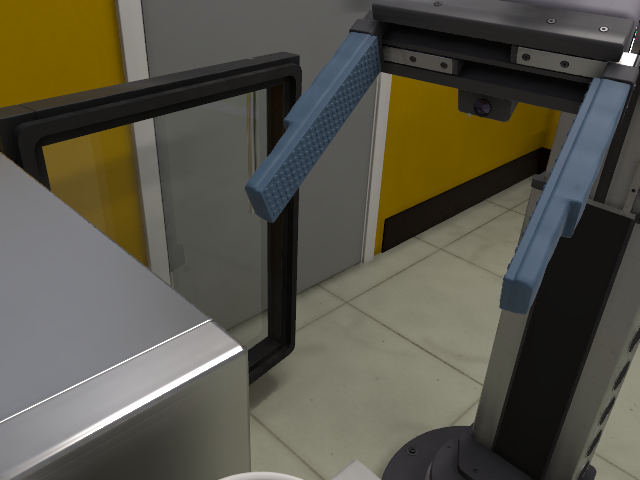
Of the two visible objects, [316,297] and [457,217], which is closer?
[316,297]

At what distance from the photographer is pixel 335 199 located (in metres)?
1.870

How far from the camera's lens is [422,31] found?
322 millimetres

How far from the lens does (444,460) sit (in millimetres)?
1183

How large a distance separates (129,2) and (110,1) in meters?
0.036

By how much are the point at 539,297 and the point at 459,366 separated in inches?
27.87

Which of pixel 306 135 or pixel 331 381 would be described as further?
pixel 331 381

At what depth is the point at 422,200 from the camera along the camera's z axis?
226.8 cm

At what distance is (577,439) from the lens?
1.027 meters

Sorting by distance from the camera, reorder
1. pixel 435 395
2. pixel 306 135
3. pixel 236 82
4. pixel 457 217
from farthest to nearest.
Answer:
pixel 457 217, pixel 435 395, pixel 236 82, pixel 306 135

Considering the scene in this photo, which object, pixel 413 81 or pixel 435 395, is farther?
pixel 413 81

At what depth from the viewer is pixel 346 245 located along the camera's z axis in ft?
6.611

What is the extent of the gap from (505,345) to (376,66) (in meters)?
0.872

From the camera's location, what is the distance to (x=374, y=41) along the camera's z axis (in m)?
0.310

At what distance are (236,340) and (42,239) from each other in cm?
20.6

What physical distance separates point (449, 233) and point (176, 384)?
2.127 m

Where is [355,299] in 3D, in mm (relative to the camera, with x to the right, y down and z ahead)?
(120, 202, 1914)

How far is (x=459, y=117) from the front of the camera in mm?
2227

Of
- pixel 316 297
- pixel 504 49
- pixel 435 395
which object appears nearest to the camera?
pixel 504 49

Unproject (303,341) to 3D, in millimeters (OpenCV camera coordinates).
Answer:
(-50, 308, 1712)

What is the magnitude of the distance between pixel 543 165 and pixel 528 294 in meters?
2.947

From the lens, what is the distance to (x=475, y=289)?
1997 millimetres

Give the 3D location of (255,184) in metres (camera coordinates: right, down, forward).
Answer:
(-0.030, -0.026, 0.262)
